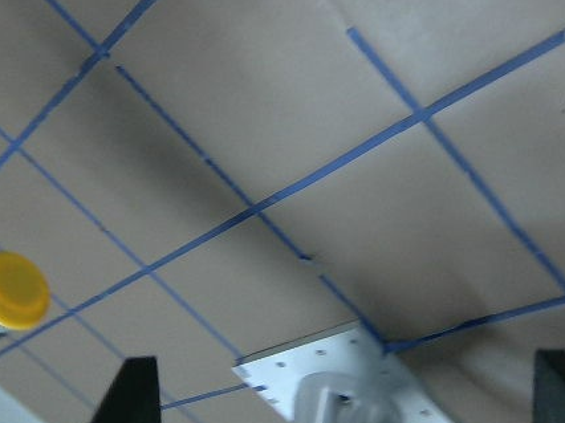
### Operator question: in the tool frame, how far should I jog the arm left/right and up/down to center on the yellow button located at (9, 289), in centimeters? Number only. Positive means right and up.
-18.2, -5.0

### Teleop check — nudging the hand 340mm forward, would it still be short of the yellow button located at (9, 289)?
No.

